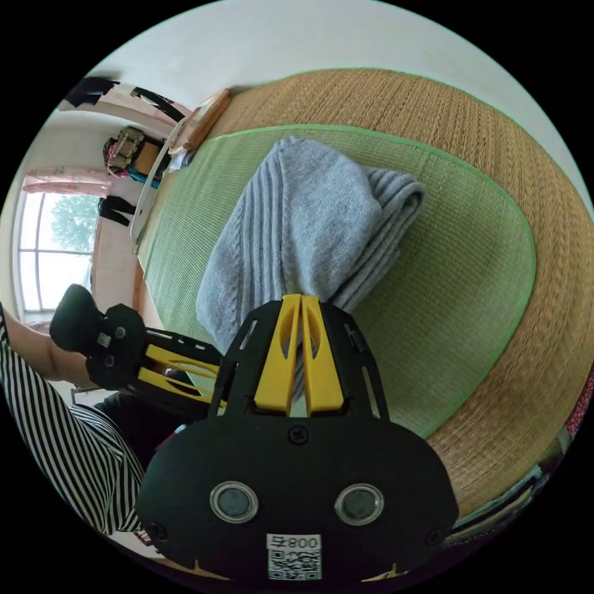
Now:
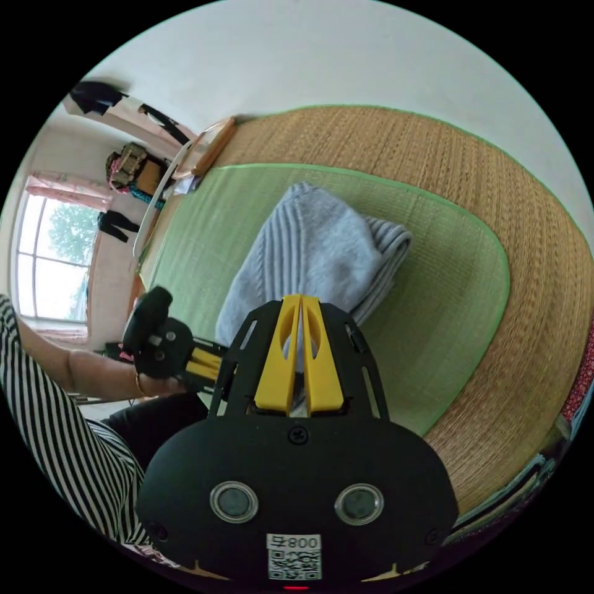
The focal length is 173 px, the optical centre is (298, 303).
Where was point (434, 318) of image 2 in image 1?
[449, 300]
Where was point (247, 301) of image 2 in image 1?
[222, 272]
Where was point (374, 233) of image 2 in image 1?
[374, 183]
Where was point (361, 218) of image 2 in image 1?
[357, 165]
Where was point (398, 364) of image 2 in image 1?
[401, 355]
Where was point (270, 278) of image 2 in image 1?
[249, 244]
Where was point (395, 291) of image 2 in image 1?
[401, 263]
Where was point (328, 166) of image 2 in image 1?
[325, 124]
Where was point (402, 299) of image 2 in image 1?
[410, 274]
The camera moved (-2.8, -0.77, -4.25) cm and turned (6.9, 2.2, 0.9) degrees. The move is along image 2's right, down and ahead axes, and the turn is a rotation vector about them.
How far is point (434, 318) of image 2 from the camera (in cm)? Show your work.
Match in image 1: (449, 300)
Lens distortion: too large to triangulate
Depth ~ 19.0 cm
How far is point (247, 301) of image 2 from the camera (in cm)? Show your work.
Match in image 1: (222, 272)
Lens distortion: small
With the camera's turn undone = (222, 272) rotated by (-6.9, -2.2, -0.9) degrees = (215, 294)
Shift in x = 215 - 247 = -32 px
Pixels from centre = 215 - 298 = -83 px
Depth = (focal length * move right - pixels from centre * move ahead) / shift = (173 * (-2.8) - (-83) * (-4.25)) / (-32) = (-484.4 - 352.75) / (-32) = -837.15 / (-32) = 26.2 cm
